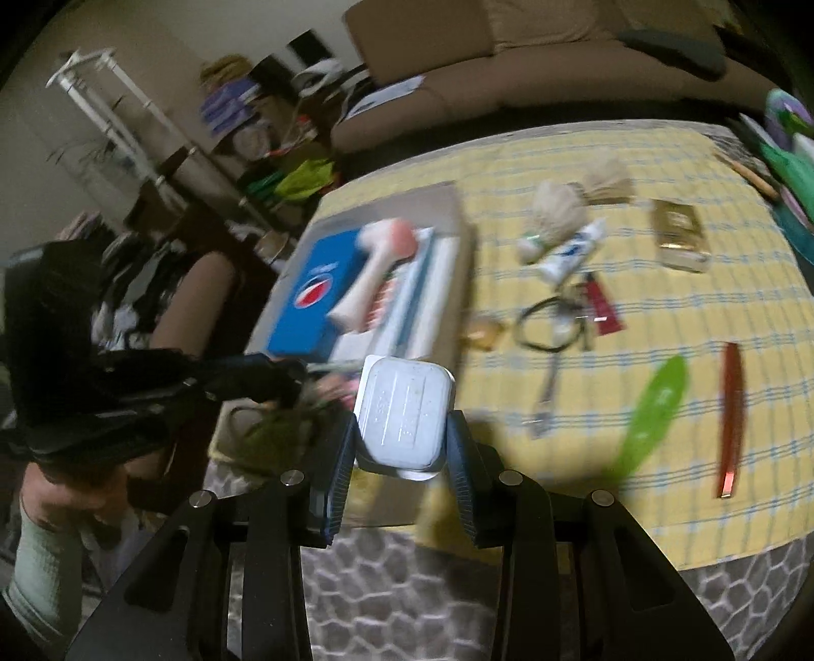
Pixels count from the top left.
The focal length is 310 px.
Q1. Which half of a non-mirrored copy of this photo contains the green strip, left or right?
A1. right

Q2. To centre the tube, which direction would be productive to pan, left or right?
A2. right

